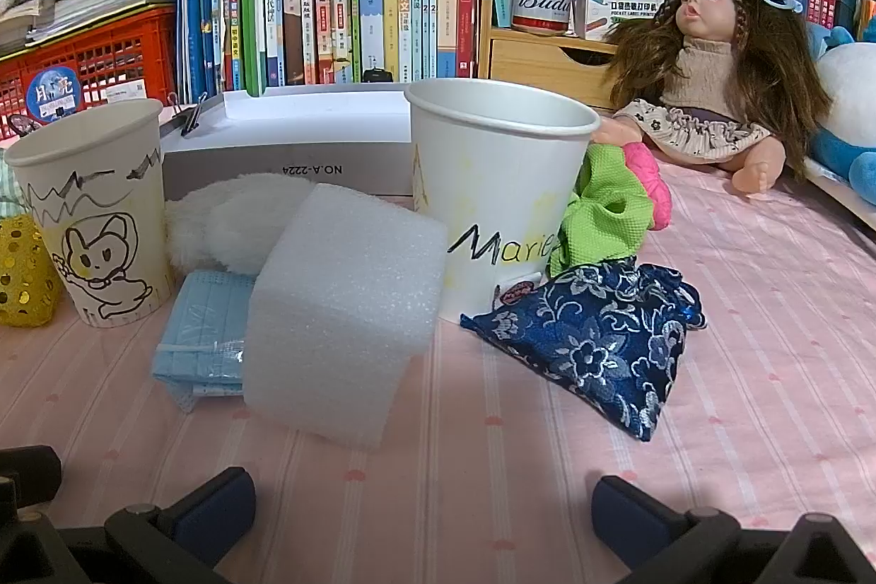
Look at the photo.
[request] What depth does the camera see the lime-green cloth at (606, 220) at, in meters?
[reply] Around 0.212 meters.
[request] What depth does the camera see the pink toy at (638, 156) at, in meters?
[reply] Around 0.236 meters.
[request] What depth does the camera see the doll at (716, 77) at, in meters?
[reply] Around 0.376 meters.
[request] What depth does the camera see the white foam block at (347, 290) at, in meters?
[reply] Around 0.133 meters.
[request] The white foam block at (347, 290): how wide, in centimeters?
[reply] Around 4.7 centimeters.
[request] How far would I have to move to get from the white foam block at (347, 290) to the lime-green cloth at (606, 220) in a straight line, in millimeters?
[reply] Around 132 millimeters.
